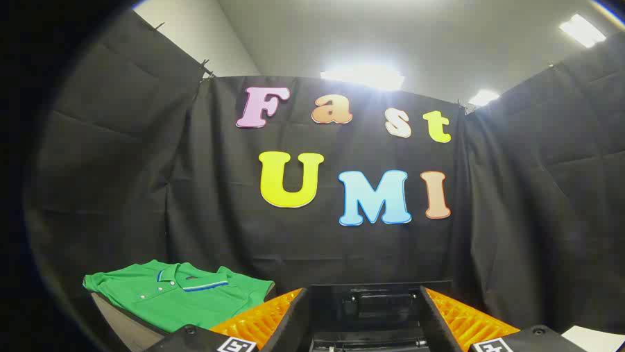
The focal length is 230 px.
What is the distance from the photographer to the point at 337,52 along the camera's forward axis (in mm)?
2450

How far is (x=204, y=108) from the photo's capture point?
118.4 cm

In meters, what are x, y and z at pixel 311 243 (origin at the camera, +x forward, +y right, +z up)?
(1.030, -0.016, -0.359)

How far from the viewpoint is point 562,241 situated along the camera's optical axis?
0.47 m

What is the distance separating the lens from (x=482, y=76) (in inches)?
84.31

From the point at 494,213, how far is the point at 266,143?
1.28m

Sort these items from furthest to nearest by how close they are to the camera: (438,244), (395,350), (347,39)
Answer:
1. (347,39)
2. (438,244)
3. (395,350)

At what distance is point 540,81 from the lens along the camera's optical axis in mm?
726

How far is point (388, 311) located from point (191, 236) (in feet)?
3.14

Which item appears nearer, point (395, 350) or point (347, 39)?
point (395, 350)

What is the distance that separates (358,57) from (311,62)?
2.034 feet

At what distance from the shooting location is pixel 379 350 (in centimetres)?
37.5

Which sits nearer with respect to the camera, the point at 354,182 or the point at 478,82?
the point at 354,182

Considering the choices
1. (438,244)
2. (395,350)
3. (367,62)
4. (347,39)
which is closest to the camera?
(395,350)

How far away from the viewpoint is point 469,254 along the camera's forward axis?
2.957 feet

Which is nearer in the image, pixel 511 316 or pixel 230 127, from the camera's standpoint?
pixel 511 316

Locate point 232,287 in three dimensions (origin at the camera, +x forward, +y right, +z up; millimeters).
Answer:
(411, -186, -256)

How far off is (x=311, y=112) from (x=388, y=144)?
495 millimetres

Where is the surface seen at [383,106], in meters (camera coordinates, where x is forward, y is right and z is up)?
(1.326, 0.422, 0.513)

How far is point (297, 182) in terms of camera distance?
114.3cm

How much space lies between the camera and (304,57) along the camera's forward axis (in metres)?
2.62

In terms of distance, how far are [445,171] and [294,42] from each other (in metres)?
2.42

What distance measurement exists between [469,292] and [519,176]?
784 mm
